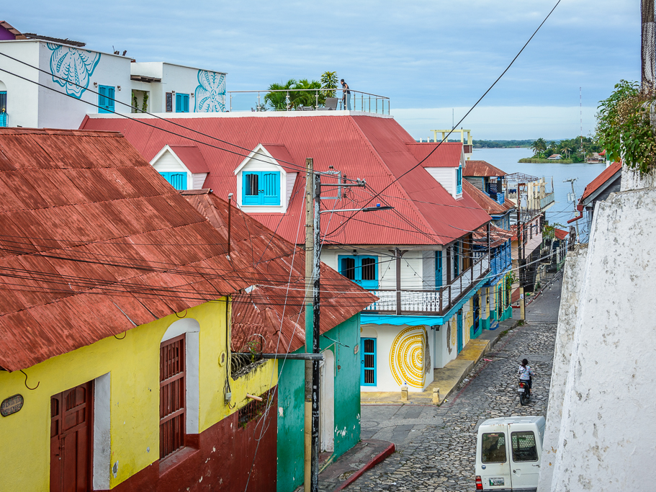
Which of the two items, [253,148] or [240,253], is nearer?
[240,253]

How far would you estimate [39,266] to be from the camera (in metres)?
8.55

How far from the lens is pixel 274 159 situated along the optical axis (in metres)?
25.8

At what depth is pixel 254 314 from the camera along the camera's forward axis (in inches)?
586

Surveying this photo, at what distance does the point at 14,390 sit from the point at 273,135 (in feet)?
73.9

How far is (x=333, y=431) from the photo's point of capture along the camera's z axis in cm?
1798

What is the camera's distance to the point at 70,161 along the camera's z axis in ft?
35.5

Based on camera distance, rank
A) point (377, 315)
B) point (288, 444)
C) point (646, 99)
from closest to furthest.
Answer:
point (646, 99), point (288, 444), point (377, 315)

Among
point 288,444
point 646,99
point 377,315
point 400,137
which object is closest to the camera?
point 646,99

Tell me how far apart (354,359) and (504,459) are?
535 centimetres

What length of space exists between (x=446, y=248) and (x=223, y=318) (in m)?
15.2

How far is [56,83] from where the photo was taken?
30.4 metres

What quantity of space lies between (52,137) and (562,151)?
207ft

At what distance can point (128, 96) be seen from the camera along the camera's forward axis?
3445 centimetres

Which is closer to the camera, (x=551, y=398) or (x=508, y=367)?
(x=551, y=398)

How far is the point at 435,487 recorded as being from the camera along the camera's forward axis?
649 inches

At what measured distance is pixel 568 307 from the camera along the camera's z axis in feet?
40.5

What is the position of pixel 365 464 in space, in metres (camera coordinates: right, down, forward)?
(0.95, 5.52, 17.93)

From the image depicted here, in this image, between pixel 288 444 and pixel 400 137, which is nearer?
pixel 288 444

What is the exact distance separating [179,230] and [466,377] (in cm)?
2025

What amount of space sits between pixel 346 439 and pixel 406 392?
711 cm

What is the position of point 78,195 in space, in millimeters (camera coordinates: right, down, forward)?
(-3619, -732, 10344)

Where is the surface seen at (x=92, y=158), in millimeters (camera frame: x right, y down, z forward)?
(-3768, -1395, 11393)
